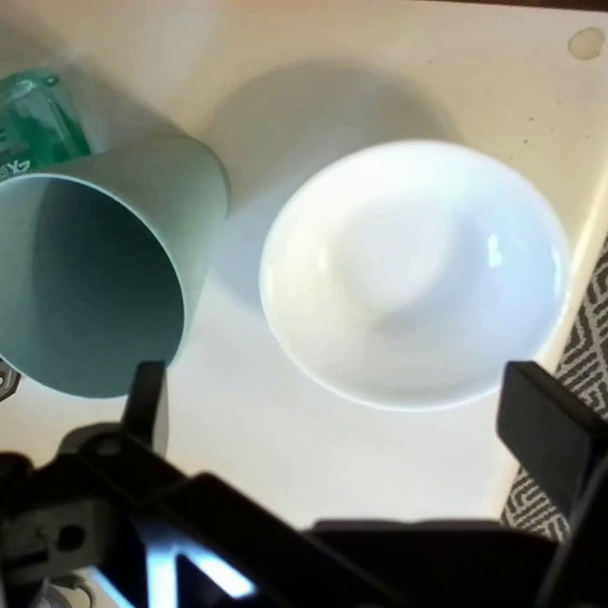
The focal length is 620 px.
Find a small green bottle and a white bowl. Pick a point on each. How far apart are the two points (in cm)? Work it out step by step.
Small green bottle: pixel (9, 132), depth ~ 29.1 cm
White bowl: pixel (415, 264), depth ~ 30.8 cm
Gap across the image ~ 20.5 cm
Depth gap = 30.8 - 29.1 = 1.7 cm
Straight-line distance = sqrt(gap across the image**2 + depth gap**2) = sqrt(20.5**2 + 1.7**2) = 20.6 cm
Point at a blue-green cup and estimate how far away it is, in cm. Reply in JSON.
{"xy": [84, 243], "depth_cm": 29.2}
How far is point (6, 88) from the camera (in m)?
0.289
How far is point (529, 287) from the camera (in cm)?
27.7
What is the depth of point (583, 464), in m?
0.125
